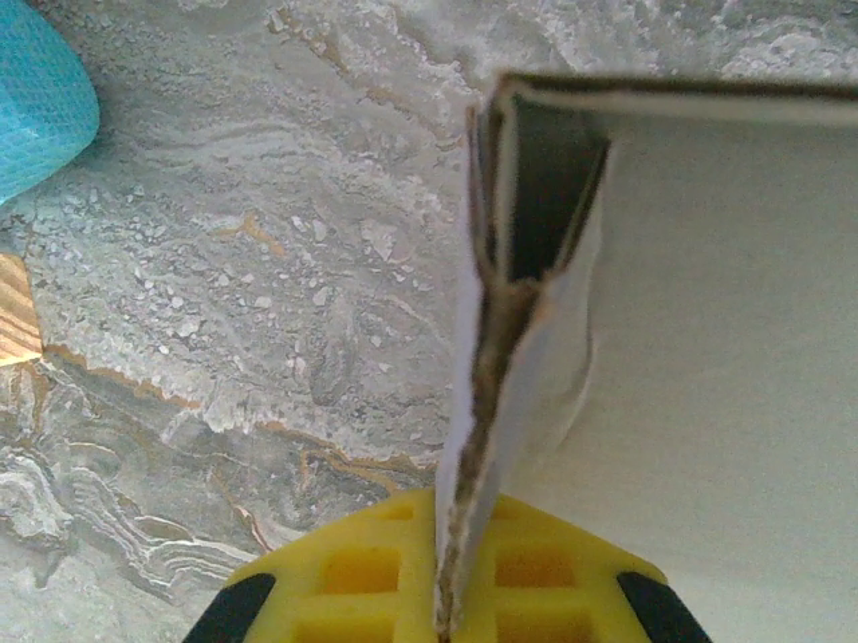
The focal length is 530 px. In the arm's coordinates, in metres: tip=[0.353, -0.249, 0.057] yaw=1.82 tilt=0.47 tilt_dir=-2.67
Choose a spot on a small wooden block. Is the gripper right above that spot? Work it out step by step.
Small wooden block: pixel (19, 322)
Going straight down, the gripper lands at: (460, 465)
Error right in the picture ~ -0.120 m
Error up in the picture ~ 0.037 m
Picture right, in the arm's axes = (cos(yaw), sin(yaw)) = (cos(1.82), sin(1.82)) = (-0.247, 0.969)
Picture up, in the arm's axes = (-sin(yaw), cos(yaw)) = (-0.969, -0.247)
Move = error right * picture right + error up * picture up = -0.120 * (-0.247, 0.969) + 0.037 * (-0.969, -0.247) = (-0.006, -0.125) m
New position = tip + move = (0.353, -0.249) + (-0.006, -0.125) = (0.347, -0.374) m
Distance to move = sqrt((-0.006)**2 + (-0.125)**2) = 0.125 m
Lined up (within 0.02 m)? 0.125 >= 0.02, so no
